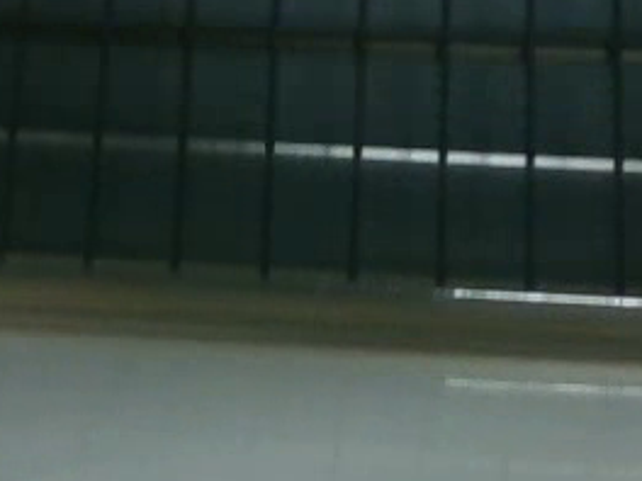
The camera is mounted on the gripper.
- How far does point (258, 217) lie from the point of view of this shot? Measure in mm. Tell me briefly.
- Measured from the camera, point (258, 217) is 413 mm away.
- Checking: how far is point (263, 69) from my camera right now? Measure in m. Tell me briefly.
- Point (263, 69) lies at roughly 0.426 m from the camera.
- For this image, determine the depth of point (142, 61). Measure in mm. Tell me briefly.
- Point (142, 61) is at a depth of 423 mm.
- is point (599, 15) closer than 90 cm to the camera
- yes
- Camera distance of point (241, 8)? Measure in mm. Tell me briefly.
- Point (241, 8) sits 430 mm from the camera.
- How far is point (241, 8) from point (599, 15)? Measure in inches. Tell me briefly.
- The 3D distance between point (241, 8) and point (599, 15) comes to 4.0 in.
